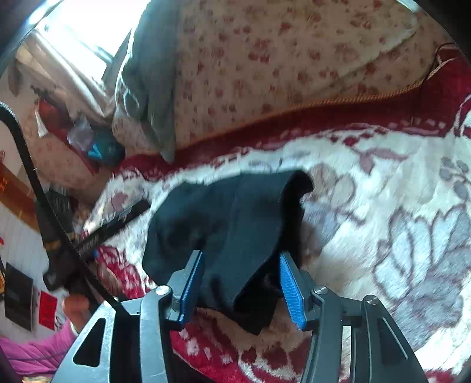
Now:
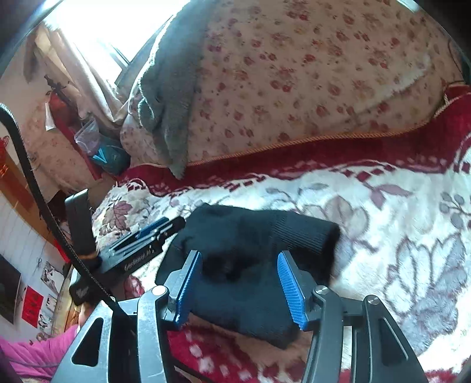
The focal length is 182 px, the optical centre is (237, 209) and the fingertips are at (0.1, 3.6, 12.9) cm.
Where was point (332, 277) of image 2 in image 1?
[313, 254]
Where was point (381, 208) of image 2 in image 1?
[370, 173]
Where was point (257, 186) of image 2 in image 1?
[240, 160]
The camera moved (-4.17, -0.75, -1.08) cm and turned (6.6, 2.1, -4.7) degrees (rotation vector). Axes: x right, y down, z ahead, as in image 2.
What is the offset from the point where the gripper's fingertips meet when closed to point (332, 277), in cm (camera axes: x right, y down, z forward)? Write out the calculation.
Match in image 1: (313, 254)
Lens distortion: too large to triangulate
Depth by eye ≈ 17.3 cm
Right of the camera ≈ 10.7 cm
Down from the camera ≈ 7.7 cm
From the fingertips = (right, down, depth) − fingertips = (10.7, 7.7, 17.3) − (0.1, 3.6, 12.9) = (10.6, 4.1, 4.4) cm
Between the fingers? no
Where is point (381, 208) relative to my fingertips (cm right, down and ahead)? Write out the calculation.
Match in image 1: (370, 173)
Lens distortion: too large to triangulate
Depth by eye ≈ 19.1 cm
Right of the camera ≈ 19.6 cm
Down from the camera ≈ -0.1 cm
From the fingertips = (right, down, depth) − fingertips = (19.6, -0.1, 19.1) − (0.1, 3.6, 12.9) = (19.5, -3.7, 6.2) cm
Between the fingers? no
